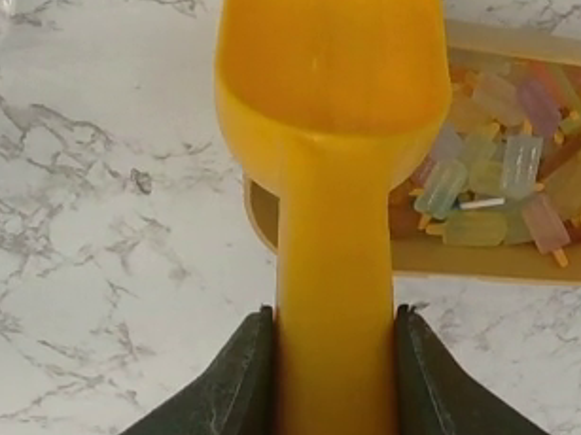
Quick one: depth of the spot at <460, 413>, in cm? Somewhere near 9.1 cm.
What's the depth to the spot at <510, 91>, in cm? It's roughly 30.2 cm from the lens.
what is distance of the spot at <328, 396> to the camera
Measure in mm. I'd estimate 125 mm.
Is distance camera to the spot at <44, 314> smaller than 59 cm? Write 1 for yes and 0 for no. 1
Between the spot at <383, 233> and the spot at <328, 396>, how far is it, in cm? Roughly 3.7 cm in a straight line.
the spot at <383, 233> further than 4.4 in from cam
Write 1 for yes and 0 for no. 1
